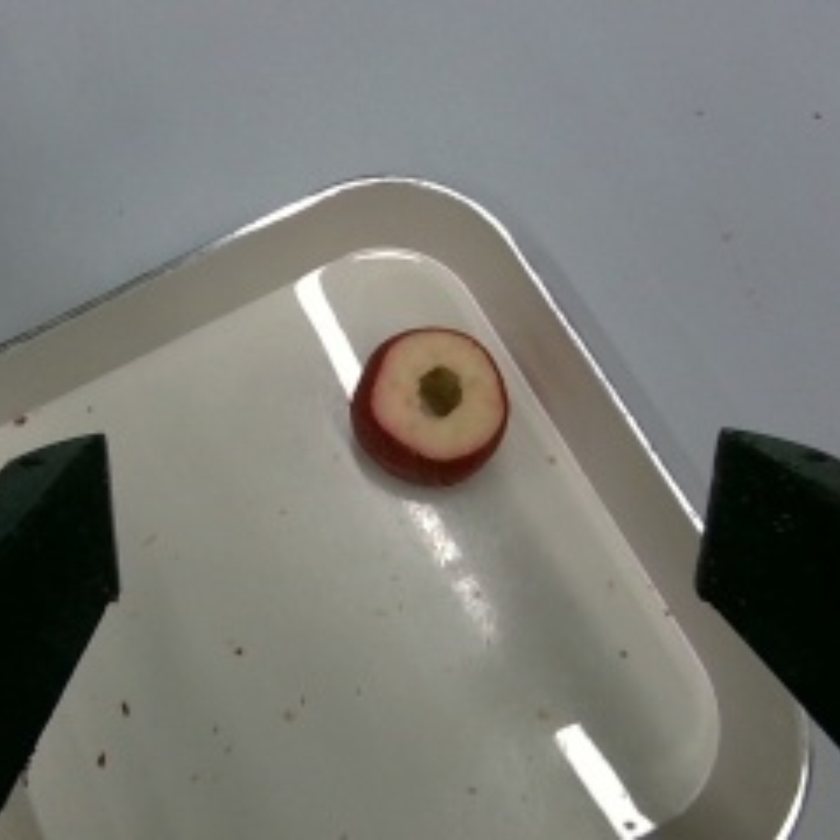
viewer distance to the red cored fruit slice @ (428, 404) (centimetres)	15
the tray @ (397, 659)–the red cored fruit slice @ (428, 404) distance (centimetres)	5
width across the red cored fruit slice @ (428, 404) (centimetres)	3
